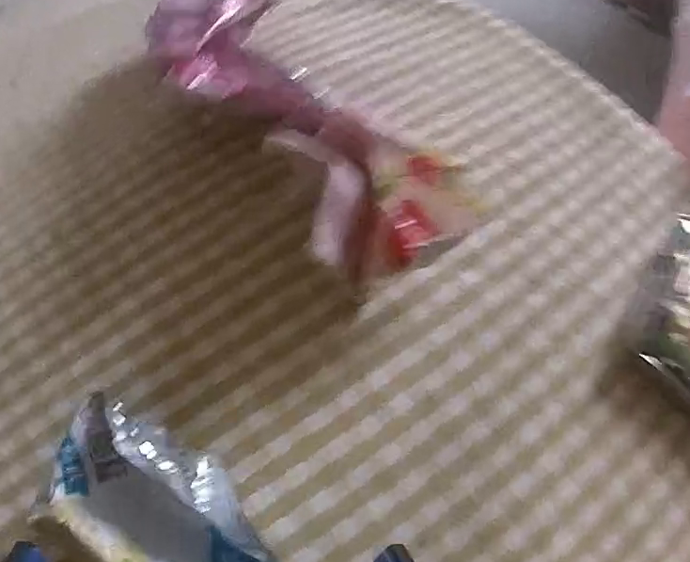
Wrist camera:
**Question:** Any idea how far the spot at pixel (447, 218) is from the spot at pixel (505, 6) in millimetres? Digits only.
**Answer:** 1208

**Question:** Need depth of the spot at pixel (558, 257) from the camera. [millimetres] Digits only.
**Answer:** 199

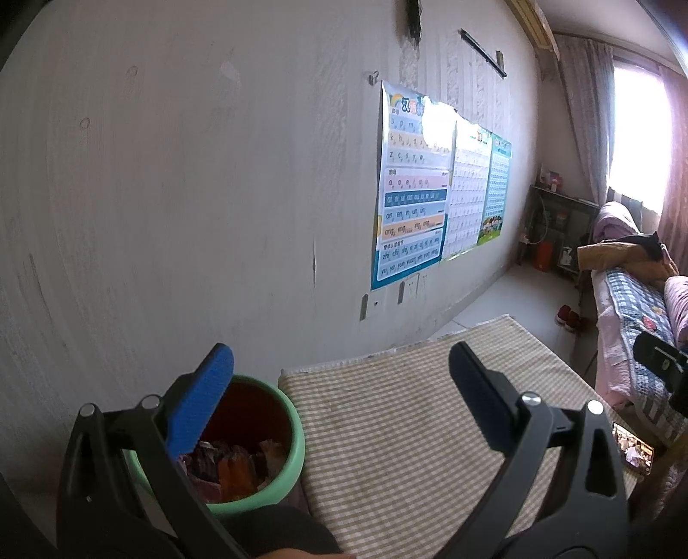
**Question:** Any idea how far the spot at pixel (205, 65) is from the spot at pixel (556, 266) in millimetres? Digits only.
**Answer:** 2715

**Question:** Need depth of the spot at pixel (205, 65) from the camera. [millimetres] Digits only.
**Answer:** 297

